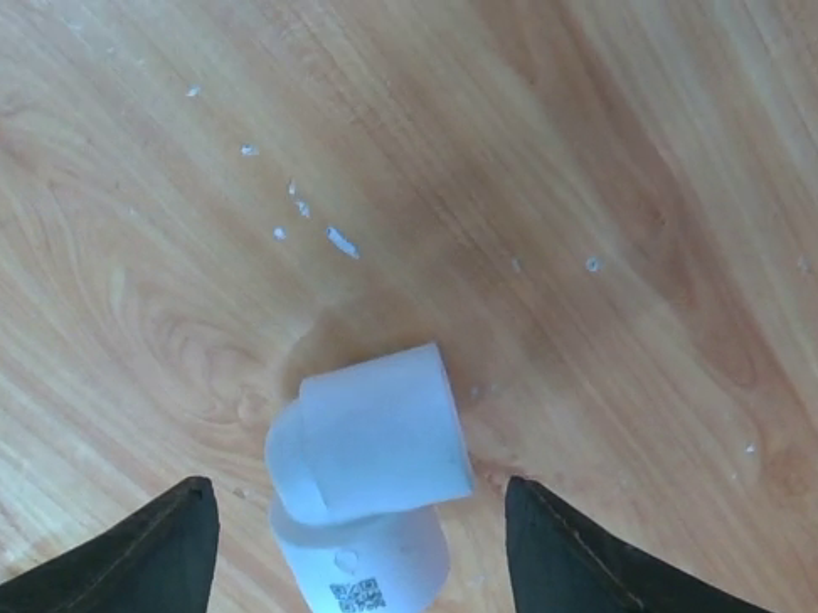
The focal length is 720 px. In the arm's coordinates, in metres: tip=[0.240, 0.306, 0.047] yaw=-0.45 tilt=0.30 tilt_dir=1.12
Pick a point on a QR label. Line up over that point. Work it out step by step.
QR label: pixel (359, 597)
Going straight down, the gripper lands at: (330, 487)
Gap right in the image ≈ 0.005 m
Gap up in the image ≈ -0.027 m
Image right, in the arm's axes = (cos(yaw), sin(yaw)) = (cos(-0.45), sin(-0.45)) = (0.900, -0.435)
Image up, in the arm's axes = (-sin(yaw), cos(yaw)) = (0.435, 0.900)
Move = gap right · image right + gap up · image up = 0.005 · (0.900, -0.435) + (-0.027) · (0.435, 0.900) = (-0.007, -0.026) m
Goal = tip + move = (0.240, 0.306) + (-0.007, -0.026) = (0.233, 0.280) m
Distance to move = √((-0.007)² + (-0.026)²) = 0.027 m
Lined up before the move (within 0.02 m)? 0.027 ≥ 0.02, so no
